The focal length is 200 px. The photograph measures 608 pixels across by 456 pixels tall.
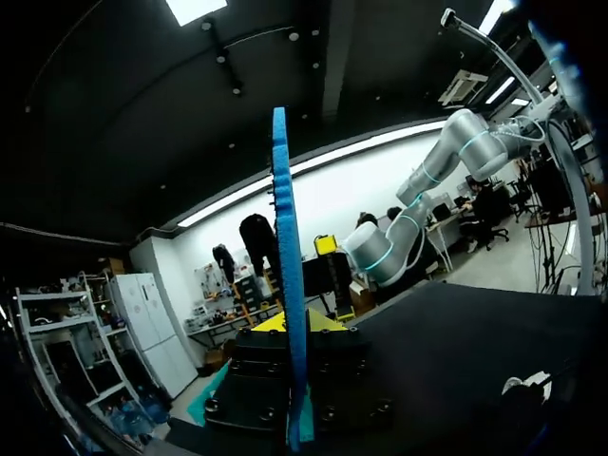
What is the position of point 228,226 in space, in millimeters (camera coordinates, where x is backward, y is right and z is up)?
(-3412, -1312, 113)

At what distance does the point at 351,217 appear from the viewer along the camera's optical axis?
3287 mm

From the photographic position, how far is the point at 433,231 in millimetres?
2786

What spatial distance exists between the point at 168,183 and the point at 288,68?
2.79 m

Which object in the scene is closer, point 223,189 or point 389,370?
point 389,370

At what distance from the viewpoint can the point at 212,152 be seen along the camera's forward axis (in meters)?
2.91

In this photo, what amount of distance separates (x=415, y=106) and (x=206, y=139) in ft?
13.14

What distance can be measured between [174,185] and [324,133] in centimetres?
286.6

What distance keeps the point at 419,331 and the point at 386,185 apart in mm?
3225

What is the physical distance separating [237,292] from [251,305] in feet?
0.97

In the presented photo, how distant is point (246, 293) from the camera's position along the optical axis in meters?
2.72

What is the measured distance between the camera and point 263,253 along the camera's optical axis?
7.103 ft

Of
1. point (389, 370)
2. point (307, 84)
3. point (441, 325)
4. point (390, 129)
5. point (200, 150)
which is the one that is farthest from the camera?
point (390, 129)

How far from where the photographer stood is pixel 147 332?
188.5cm

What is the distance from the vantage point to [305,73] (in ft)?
6.70

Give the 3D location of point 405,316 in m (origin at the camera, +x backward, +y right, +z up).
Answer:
(-0.685, 0.417, -0.339)

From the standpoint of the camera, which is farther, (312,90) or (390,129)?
(390,129)

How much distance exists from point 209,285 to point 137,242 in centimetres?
167.2

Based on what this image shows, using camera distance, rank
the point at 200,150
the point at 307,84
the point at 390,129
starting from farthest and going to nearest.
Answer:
the point at 390,129, the point at 200,150, the point at 307,84

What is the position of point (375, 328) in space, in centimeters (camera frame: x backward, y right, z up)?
(-72.8, 30.6, -39.6)

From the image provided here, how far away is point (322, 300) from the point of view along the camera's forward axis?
3137 millimetres

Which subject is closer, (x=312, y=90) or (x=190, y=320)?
(x=312, y=90)

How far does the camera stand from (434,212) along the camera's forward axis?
2909 mm
